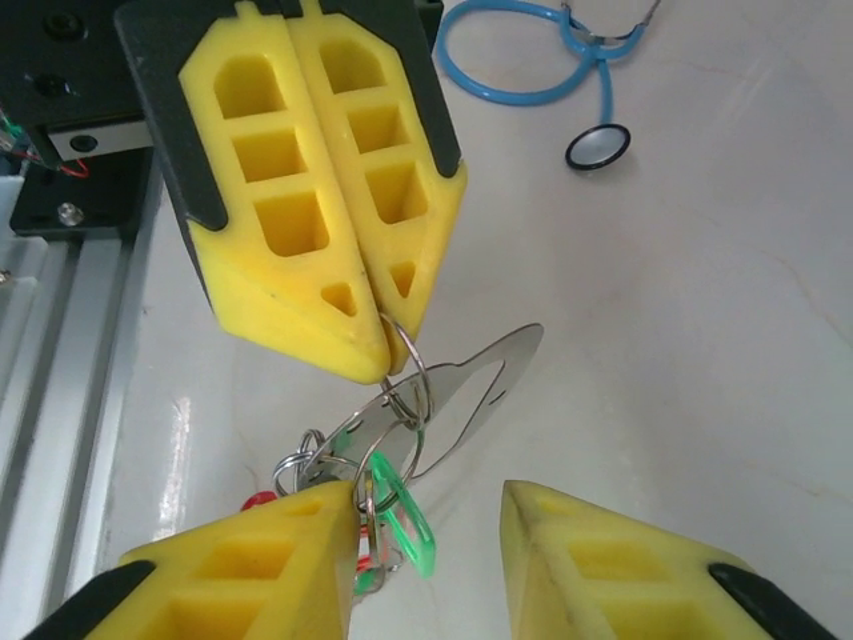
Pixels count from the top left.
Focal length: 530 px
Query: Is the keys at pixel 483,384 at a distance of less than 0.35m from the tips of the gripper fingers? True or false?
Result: True
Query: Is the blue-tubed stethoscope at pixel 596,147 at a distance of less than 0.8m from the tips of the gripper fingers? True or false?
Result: True
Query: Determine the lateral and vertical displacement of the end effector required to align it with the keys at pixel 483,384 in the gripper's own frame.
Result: 0.029m to the right, 0.088m down
